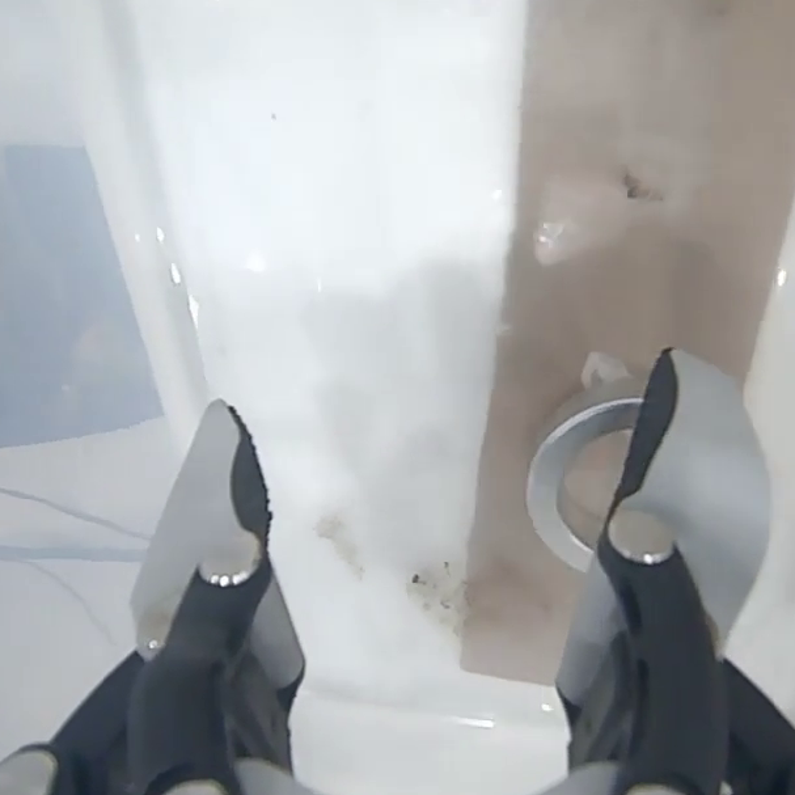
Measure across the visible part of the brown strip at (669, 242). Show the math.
Physical size ~ 5.7 cm
Endpoints: (511, 228), (779, 253)
Size in the image = sqrt((779 - 511)**2 + (253 - 228)**2) = 269 px
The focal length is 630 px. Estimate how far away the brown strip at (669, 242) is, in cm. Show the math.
Distance = focal length * physical size / size in the image = 630 * 5.7 / 269 = 13.3 cm
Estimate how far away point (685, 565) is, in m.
0.086
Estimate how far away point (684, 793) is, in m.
0.061
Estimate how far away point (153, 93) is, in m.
0.141
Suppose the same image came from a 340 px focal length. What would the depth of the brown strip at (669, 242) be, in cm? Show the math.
Distance = focal length * physical size / size in the image = 340 * 5.7 / 269 = 7.2 cm
